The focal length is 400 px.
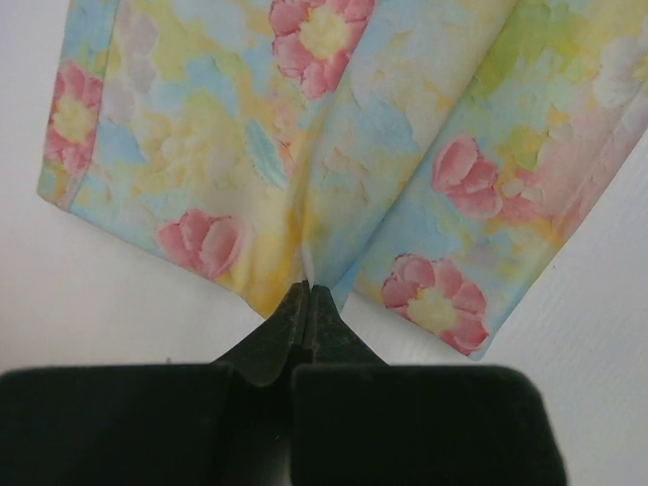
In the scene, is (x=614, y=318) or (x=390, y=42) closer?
(x=390, y=42)

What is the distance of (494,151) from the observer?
0.524 ft

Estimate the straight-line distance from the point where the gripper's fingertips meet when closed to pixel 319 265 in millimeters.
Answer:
12

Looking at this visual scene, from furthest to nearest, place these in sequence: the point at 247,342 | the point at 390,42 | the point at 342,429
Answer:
1. the point at 390,42
2. the point at 247,342
3. the point at 342,429

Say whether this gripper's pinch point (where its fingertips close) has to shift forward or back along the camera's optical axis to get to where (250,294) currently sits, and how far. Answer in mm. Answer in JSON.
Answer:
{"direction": "forward", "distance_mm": 25}

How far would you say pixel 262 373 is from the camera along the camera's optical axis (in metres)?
0.070

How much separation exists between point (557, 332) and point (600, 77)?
4.27 inches

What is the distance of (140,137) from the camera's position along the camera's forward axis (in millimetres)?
175

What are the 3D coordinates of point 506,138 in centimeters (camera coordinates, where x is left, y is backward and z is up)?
(-7.2, -15.8, 4.4)

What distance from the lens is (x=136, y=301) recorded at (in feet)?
0.659

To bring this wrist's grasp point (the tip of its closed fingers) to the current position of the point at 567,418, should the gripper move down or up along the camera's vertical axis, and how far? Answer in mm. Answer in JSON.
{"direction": "down", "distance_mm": 65}

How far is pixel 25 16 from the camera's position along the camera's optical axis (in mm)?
179

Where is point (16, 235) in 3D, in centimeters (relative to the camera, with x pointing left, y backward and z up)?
(16.0, -20.1, 0.7)

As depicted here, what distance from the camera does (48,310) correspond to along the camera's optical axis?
0.208 metres

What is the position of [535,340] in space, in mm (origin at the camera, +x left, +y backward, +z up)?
(-96, -182, -43)

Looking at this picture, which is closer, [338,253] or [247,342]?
[247,342]

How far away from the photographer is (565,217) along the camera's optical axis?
0.542 feet

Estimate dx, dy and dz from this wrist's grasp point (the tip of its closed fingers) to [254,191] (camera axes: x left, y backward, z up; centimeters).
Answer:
(2.5, -2.1, 4.1)

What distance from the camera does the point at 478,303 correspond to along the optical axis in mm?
173

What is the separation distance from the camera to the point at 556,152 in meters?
0.158

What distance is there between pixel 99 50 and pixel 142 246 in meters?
0.087

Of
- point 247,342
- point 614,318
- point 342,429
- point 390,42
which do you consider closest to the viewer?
point 342,429

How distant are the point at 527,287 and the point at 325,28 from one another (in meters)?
0.136

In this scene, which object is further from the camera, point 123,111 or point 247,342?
point 123,111

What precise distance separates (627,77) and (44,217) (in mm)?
267

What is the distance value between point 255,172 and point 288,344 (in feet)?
0.327

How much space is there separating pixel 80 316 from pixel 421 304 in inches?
6.88
